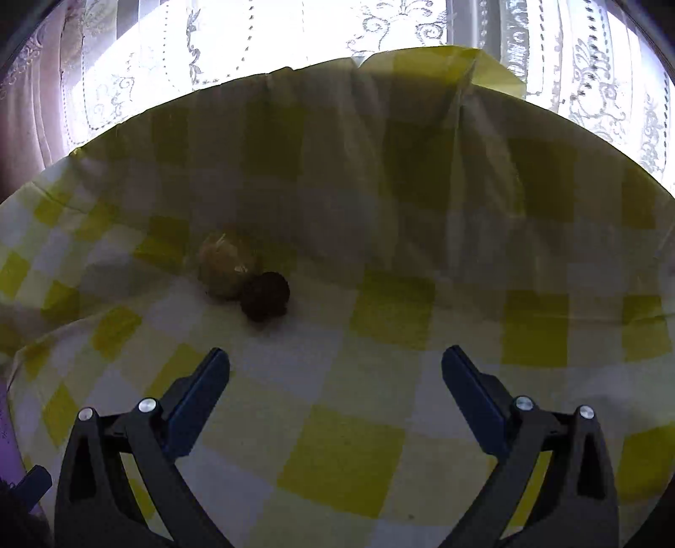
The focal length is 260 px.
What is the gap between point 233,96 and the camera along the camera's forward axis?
0.487 ft

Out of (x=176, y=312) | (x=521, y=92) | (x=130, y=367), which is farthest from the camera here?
(x=176, y=312)

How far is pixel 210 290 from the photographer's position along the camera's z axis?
0.667 ft

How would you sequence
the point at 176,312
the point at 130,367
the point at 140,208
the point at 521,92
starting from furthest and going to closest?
the point at 140,208, the point at 176,312, the point at 130,367, the point at 521,92

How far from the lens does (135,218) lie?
0.218 metres

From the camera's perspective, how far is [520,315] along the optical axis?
0.516 ft

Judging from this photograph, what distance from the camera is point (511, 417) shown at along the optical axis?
0.058 metres

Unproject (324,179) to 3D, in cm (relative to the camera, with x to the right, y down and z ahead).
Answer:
(-0.8, -6.8, 17.2)

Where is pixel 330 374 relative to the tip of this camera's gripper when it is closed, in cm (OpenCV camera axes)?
(-0.5, 2.6, 3.0)

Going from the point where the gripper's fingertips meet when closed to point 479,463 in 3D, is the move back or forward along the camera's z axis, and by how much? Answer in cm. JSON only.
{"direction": "back", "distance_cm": 2.3}

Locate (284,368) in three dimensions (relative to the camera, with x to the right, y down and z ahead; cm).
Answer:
(-3.5, 5.9, 16.2)

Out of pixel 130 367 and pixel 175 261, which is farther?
pixel 175 261

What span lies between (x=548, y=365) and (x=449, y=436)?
9.0 centimetres

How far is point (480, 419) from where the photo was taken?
0.230 feet

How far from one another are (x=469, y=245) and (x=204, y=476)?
0.753 ft

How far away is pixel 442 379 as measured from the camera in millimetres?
151

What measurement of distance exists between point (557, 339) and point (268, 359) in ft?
0.691

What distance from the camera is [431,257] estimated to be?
0.598ft

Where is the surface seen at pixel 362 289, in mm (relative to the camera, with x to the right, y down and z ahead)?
(20, 9, 202)

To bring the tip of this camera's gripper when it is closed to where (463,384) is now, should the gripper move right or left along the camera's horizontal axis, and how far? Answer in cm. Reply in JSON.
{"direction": "right", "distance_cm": 4.8}

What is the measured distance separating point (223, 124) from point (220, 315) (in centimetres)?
15.3

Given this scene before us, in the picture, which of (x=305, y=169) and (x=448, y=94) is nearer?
(x=448, y=94)

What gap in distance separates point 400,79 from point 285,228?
14.0 cm

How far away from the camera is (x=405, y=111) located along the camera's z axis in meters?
0.138

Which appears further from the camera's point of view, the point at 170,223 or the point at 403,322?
the point at 170,223

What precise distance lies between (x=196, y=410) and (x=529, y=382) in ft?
0.634

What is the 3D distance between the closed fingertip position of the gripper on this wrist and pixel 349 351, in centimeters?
4.5
